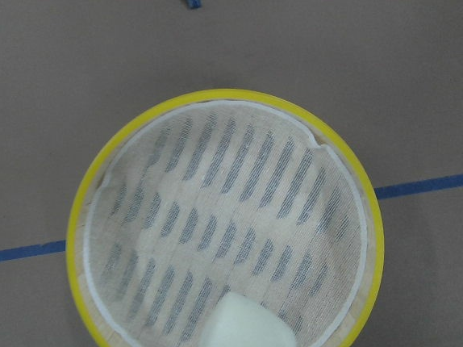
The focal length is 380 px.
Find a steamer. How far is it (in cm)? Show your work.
Position in the image: (76, 233)
Opposite edges: (66, 237), (383, 237)
Size in pixels = 383 − 66 = 317 px
Physical size ≈ 22.8 cm
Depth = focal length × physical size / size in pixels = 380 × 22.8 / 317 = 27.3 cm
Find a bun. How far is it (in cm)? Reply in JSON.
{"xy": [248, 341], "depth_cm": 16.0}
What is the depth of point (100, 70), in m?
0.314
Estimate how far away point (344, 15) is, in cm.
29.8
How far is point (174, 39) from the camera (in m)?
0.308
